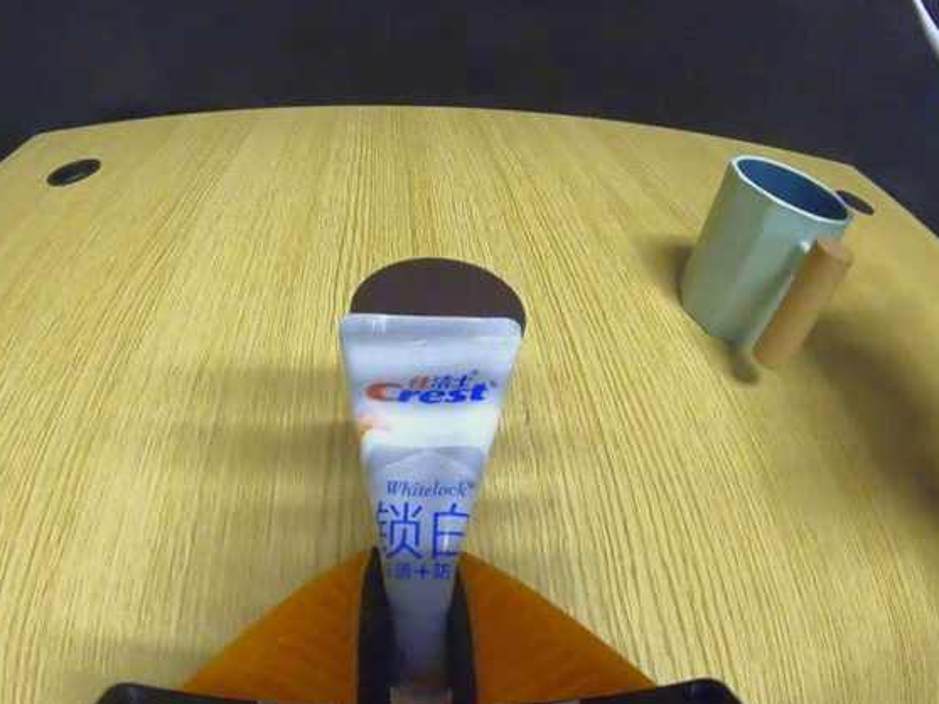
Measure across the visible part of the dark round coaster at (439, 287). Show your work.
Physical size ≈ 9.2 cm
Edges: (361, 283), (516, 293)
Size in the image = √((516 − 361)² + (293 − 283)²) = 155 px
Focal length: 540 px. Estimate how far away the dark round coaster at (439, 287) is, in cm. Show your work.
Distance from the camera = focal length × physical size ÷ size in the image = 540 × 9.2 ÷ 155 = 32.1 cm
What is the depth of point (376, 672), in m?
0.087
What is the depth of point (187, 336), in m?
0.279
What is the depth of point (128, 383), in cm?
25.2
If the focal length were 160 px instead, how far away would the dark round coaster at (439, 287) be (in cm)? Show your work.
Distance from the camera = focal length × physical size ÷ size in the image = 160 × 9.2 ÷ 155 = 9.5 cm
